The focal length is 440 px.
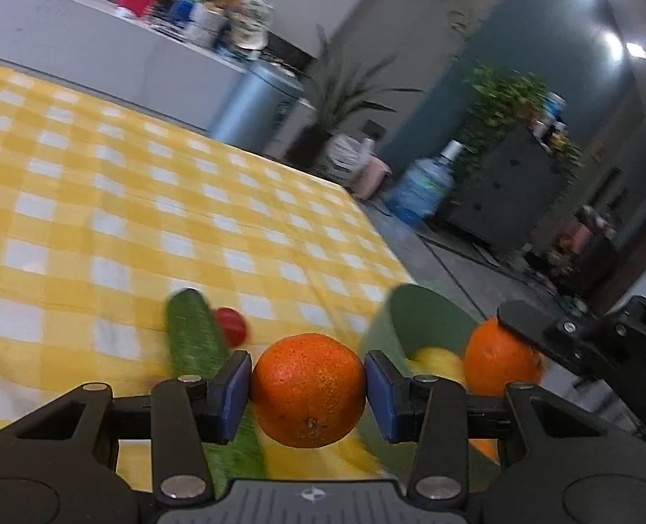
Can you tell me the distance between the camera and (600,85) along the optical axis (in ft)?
9.618

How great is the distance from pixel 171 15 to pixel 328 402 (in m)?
1.834

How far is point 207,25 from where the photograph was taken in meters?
1.517

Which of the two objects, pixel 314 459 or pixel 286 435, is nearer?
pixel 286 435

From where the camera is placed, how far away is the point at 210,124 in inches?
65.15

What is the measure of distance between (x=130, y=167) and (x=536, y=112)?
2912mm

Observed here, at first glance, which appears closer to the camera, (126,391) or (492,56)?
(126,391)

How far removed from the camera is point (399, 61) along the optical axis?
7.033 ft

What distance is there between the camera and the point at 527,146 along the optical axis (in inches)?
104.19

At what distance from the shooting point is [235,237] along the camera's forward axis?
1.337ft

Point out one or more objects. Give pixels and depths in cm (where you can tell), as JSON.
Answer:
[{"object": "cucumber", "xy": [193, 341], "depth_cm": 22.8}, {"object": "tablecloth", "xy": [19, 194], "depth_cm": 25.8}, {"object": "tomato", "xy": [231, 323]}]

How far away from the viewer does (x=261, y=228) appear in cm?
45.2

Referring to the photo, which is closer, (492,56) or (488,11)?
(488,11)

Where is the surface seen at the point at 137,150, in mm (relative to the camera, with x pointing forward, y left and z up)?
(414, 193, 117)

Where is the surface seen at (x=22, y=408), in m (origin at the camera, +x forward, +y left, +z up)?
(0.155, 0.137, -0.068)

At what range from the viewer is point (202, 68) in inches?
58.82

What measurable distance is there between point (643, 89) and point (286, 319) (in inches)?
177.94

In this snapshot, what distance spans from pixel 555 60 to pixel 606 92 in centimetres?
96.4
